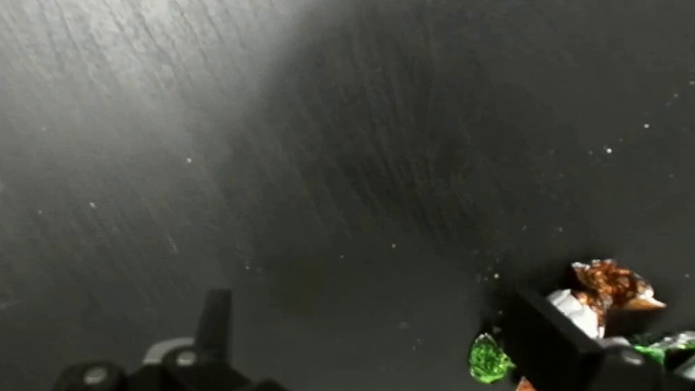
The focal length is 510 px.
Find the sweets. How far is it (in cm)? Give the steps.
Location: (489, 360)
Endpoints: (472, 341), (500, 380)
Size in pixels = √((500 − 472)² + (380 − 341)²) = 48 px
Physical size ≈ 1.8 cm
Distance from the camera = focal length × physical size ÷ size in pixels = 510 × 1.8 ÷ 48 = 19.1 cm
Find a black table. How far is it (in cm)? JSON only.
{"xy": [310, 208], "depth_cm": 16.9}
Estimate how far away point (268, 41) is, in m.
0.151
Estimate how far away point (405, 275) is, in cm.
17.4
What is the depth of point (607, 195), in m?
0.155
